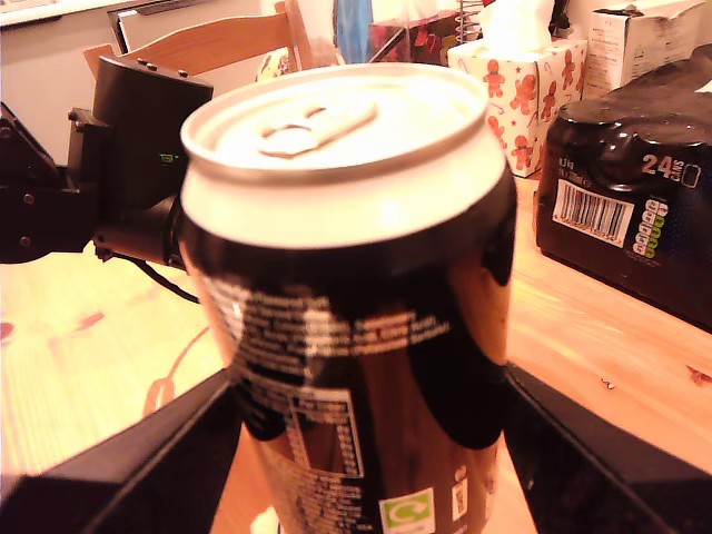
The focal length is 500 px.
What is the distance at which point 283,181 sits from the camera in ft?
0.239

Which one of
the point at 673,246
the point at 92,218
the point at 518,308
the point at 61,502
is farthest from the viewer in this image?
the point at 518,308

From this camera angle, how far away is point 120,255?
320 millimetres

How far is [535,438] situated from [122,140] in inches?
10.04

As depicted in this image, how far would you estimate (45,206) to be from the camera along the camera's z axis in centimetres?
26.0

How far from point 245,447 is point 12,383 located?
20.9cm

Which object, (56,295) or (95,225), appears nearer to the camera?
(95,225)

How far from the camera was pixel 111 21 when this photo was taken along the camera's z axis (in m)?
1.361

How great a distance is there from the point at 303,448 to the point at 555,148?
350mm

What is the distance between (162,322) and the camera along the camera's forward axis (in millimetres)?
421

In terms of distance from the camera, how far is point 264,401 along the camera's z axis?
0.090 metres

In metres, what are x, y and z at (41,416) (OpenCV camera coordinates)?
(-0.223, 0.101, 0.349)

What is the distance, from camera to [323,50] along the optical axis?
72.7cm

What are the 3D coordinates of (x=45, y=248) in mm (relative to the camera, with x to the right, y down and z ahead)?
(-168, -11, 267)

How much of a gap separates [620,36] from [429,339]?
52.5 cm

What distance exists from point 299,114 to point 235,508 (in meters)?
0.248

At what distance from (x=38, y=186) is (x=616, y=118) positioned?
360 mm

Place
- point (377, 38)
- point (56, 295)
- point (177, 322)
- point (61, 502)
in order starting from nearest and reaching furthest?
point (61, 502)
point (177, 322)
point (56, 295)
point (377, 38)

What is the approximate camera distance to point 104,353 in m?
0.397

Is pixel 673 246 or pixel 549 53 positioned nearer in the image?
pixel 673 246

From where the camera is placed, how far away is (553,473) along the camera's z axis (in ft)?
0.326

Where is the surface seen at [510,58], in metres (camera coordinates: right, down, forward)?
(0.144, -0.208, 0.496)

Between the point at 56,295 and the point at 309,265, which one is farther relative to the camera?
the point at 56,295
